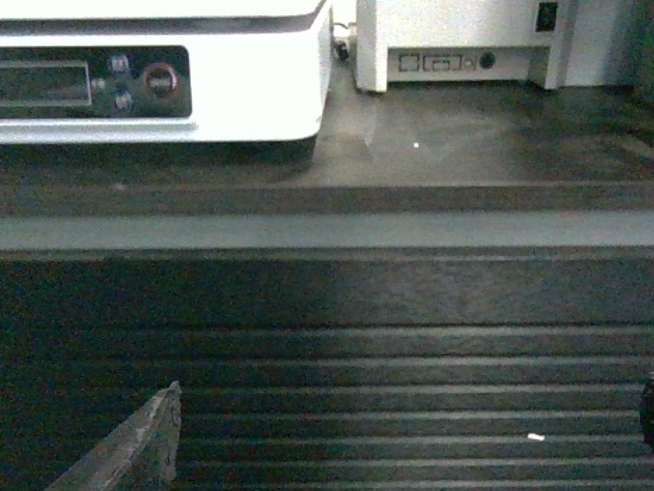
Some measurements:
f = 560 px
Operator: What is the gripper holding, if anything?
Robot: nothing
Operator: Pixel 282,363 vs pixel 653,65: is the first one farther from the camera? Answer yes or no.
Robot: No.
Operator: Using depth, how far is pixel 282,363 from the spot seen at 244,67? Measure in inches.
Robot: Approximately 6.5 inches.
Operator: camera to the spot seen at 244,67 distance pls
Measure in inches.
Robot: Approximately 11.5 inches.
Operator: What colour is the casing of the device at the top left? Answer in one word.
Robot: white
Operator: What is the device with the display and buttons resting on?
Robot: a dark flat surface
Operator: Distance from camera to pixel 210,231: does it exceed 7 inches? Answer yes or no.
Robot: Yes.
